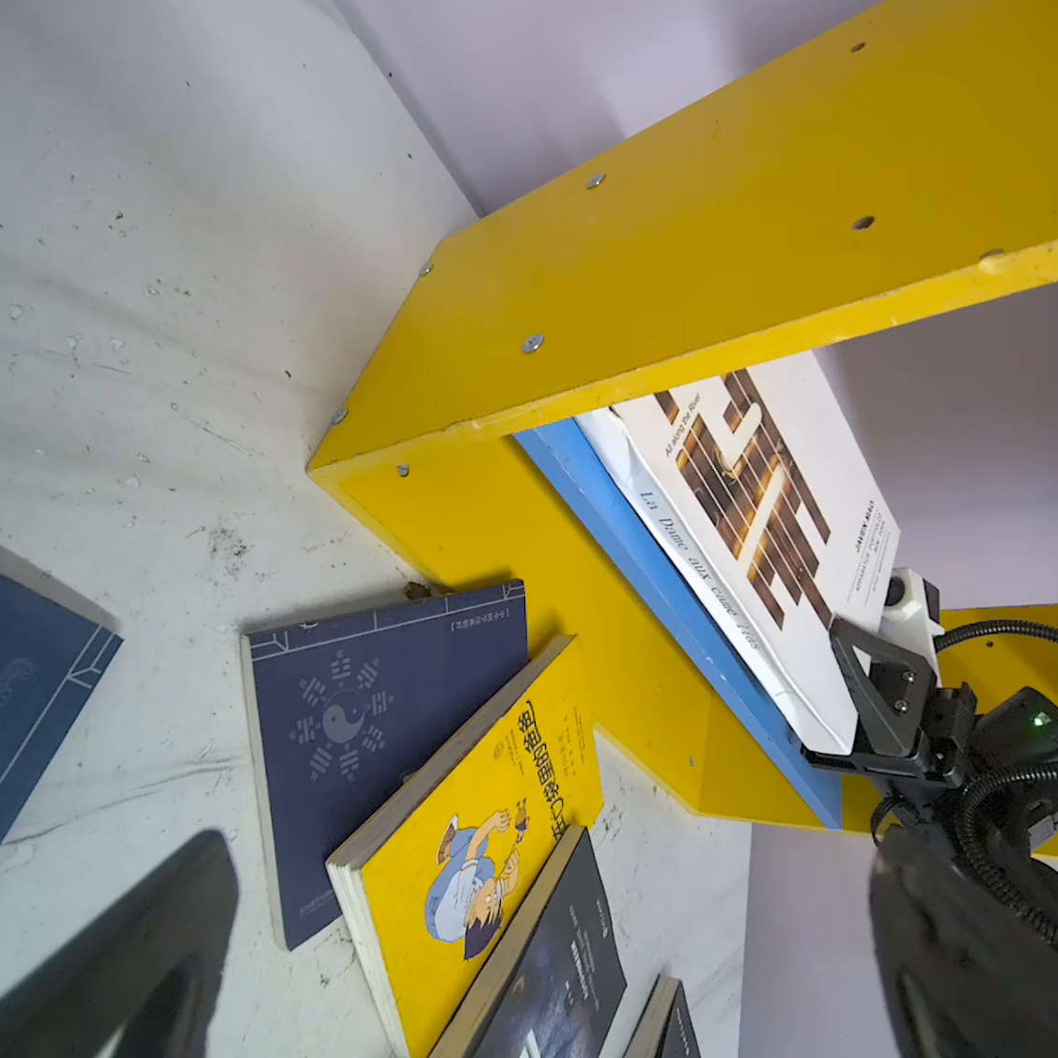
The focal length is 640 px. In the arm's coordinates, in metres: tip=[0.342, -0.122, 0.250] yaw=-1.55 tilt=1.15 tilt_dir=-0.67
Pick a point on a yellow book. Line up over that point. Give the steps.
Yellow book: at (485, 832)
Going straight down, the gripper lands at: (9, 802)
Gap right in the picture ≈ 0.224 m
Gap up in the picture ≈ -0.032 m
Picture right, in the arm's axes = (cos(yaw), sin(yaw)) = (cos(-1.55), sin(-1.55)) = (0.021, -1.000)
Picture up, in the arm's axes = (-sin(yaw), cos(yaw)) = (1.000, 0.021)
Move = gap right · picture right + gap up · picture up = 0.224 · (0.021, -1.000) + (-0.032) · (1.000, 0.021) = (-0.027, -0.225) m
New position = tip + move = (0.342, -0.122) + (-0.027, -0.225) = (0.315, -0.347) m
Distance to move = √((-0.027)² + (-0.225)²) = 0.227 m
Lined up to begin with (within 0.02 m)? 0.227 ≥ 0.02, so no
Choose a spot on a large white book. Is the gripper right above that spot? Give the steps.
Large white book: at (777, 521)
Going straight down, the gripper lands at: (9, 802)
Gap right in the picture ≈ 0.270 m
Gap up in the picture ≈ 0.125 m
Picture right, in the arm's axes = (cos(yaw), sin(yaw)) = (cos(-1.55), sin(-1.55)) = (0.021, -1.000)
Picture up, in the arm's axes = (-sin(yaw), cos(yaw)) = (1.000, 0.021)
Move = gap right · picture right + gap up · picture up = 0.270 · (0.021, -1.000) + 0.125 · (1.000, 0.021) = (0.131, -0.267) m
New position = tip + move = (0.342, -0.122) + (0.131, -0.267) = (0.473, -0.389) m
Distance to move = √(0.131² + (-0.267)²) = 0.297 m
Lined up (within 0.02 m)? 0.297 ≥ 0.02, so no
